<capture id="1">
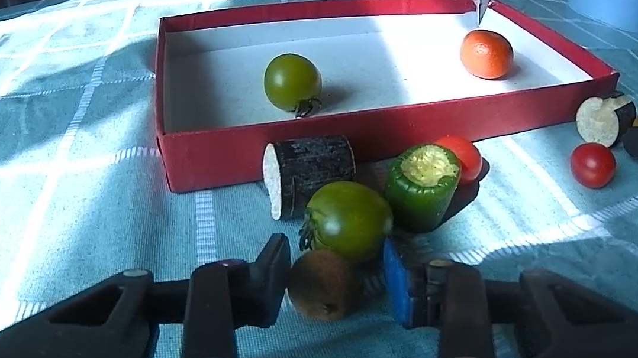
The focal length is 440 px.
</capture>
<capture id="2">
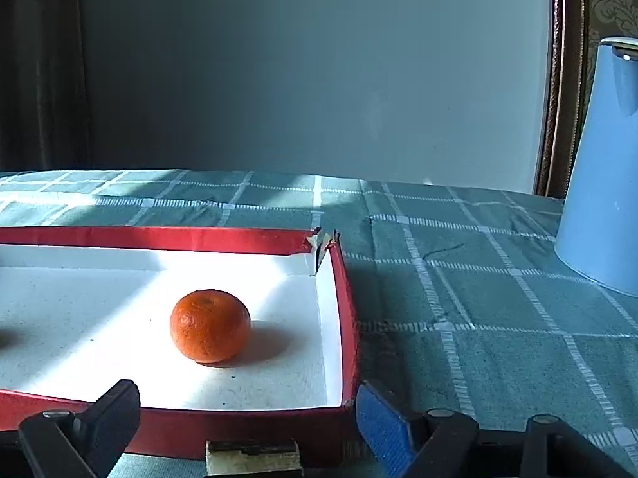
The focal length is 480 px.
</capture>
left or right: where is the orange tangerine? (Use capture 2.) Left.
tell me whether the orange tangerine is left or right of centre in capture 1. Right.
